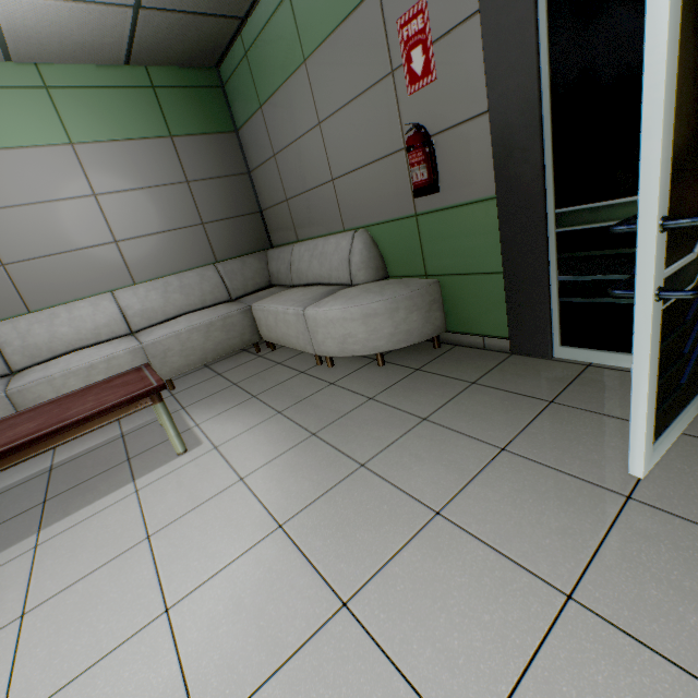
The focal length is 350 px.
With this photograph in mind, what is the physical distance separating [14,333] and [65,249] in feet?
3.22

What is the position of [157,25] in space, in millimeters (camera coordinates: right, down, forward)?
(-1791, -3026, 3266)

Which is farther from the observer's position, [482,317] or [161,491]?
[482,317]

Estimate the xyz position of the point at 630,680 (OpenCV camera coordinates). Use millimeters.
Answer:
(695, 816, 861)

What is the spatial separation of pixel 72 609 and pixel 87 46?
4.55 metres

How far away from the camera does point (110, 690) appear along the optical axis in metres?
1.12

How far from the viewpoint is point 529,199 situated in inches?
83.6

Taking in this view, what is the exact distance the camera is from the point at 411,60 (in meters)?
2.38

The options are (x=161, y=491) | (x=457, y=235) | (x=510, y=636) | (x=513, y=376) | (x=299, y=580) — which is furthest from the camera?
(x=457, y=235)

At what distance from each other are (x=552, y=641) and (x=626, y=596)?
27 cm

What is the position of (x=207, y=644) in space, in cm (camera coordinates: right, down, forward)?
(-48, 100, 118)

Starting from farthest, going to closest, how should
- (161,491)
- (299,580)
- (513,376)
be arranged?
(513,376)
(161,491)
(299,580)

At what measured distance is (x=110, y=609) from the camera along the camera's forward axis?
1402 millimetres

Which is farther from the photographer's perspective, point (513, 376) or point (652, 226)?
point (513, 376)

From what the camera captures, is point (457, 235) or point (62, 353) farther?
point (62, 353)

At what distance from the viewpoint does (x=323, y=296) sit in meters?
3.27

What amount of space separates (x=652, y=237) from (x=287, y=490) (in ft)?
5.91

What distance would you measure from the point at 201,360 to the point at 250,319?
711mm

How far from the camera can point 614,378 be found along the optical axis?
6.63ft

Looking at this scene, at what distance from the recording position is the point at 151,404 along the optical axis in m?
2.26

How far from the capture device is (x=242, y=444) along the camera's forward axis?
234 cm

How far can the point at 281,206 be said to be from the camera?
4426 mm

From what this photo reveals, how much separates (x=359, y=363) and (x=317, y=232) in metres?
1.78
